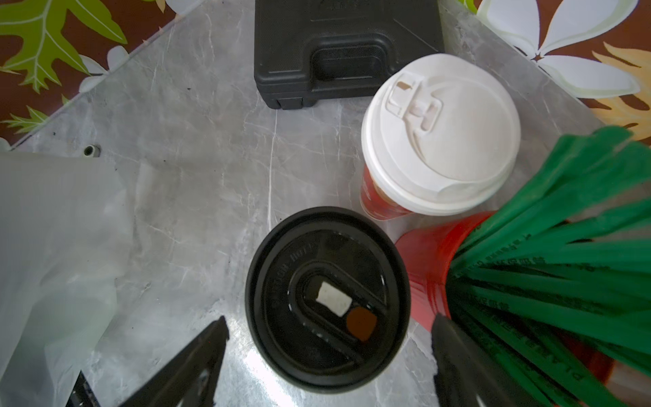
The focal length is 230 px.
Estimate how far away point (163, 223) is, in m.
0.309
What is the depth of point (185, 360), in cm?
7.5
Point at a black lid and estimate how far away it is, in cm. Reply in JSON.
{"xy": [328, 299], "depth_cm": 11.3}
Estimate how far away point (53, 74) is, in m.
0.359
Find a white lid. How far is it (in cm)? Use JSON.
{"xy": [440, 133], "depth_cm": 12.8}
